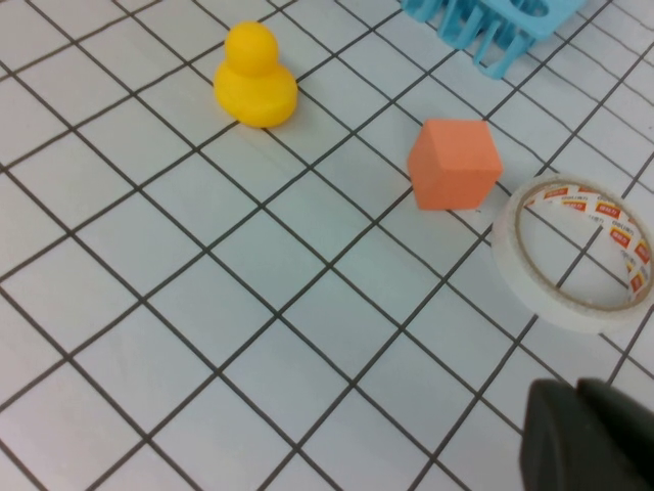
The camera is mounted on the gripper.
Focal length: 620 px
To grasp the orange cube at (455, 166), what opening width is needed? A rough figure will do.
Answer: 2 inches
0.7 inches of clearance, enough for the yellow duck at (255, 89)?
[A] No [B] Yes
Answer: A
Tell me the distance between the camera and the tape roll at (575, 314).
[A] 13 inches [B] 18 inches
Answer: A
